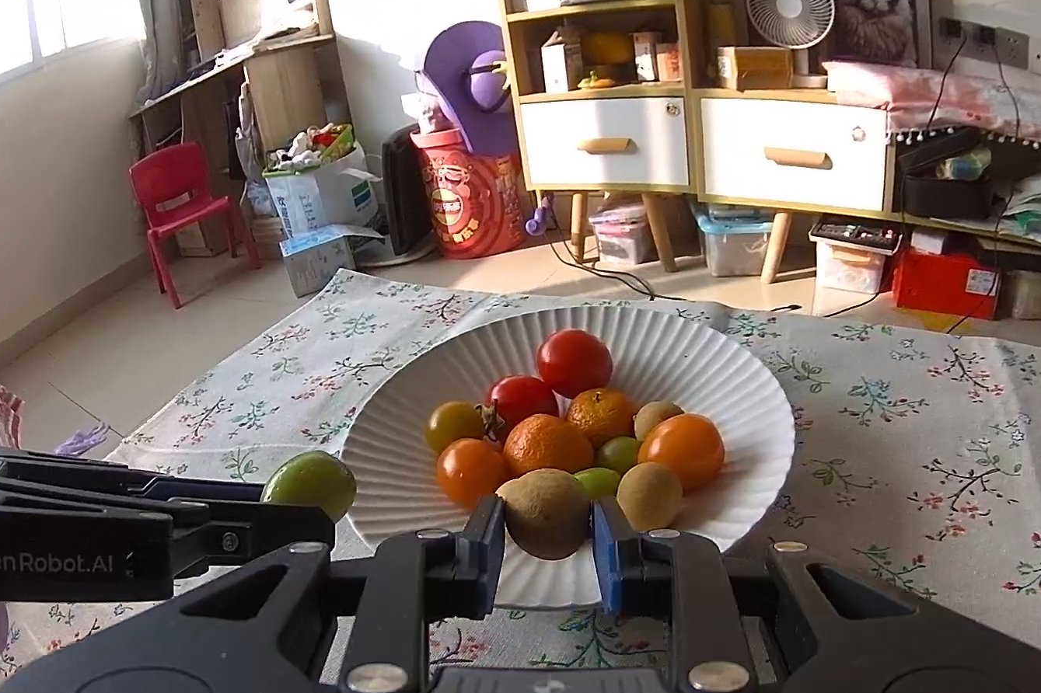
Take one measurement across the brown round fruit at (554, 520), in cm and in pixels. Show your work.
Real size ~ 2.4 cm
Endpoints: (540, 469), (565, 557)
Size in the image = sqrt((565 - 540)**2 + (557 - 469)**2) = 91 px
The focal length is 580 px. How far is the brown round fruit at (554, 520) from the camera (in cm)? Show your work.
Depth = focal length * real size / size in the image = 580 * 2.4 / 91 = 15.3 cm
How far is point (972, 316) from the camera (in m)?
0.92
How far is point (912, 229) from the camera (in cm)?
94.5
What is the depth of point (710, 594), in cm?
7.9
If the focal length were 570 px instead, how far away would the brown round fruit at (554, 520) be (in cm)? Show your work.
Depth = focal length * real size / size in the image = 570 * 2.4 / 91 = 15.0 cm
